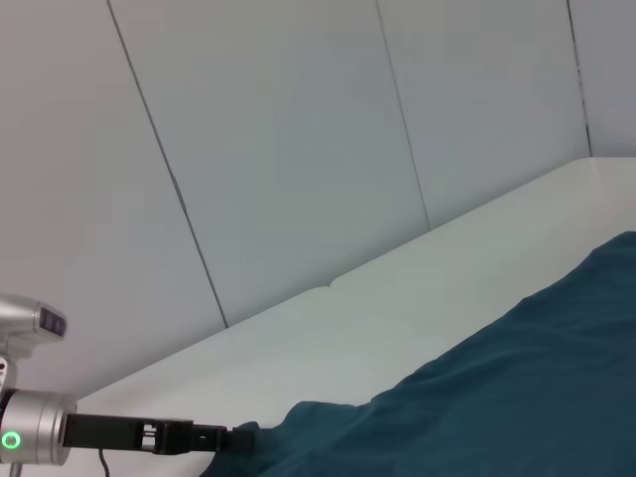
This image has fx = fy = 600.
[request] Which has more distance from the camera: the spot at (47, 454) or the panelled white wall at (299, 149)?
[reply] the panelled white wall at (299, 149)
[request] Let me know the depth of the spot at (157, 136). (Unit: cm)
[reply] 81.1 cm
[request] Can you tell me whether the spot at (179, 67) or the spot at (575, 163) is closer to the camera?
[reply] the spot at (179, 67)
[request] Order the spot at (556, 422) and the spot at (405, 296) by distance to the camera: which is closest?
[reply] the spot at (556, 422)
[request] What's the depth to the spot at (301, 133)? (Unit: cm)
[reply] 90.1 cm
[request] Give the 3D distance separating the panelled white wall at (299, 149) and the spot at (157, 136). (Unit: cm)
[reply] 20.9 cm
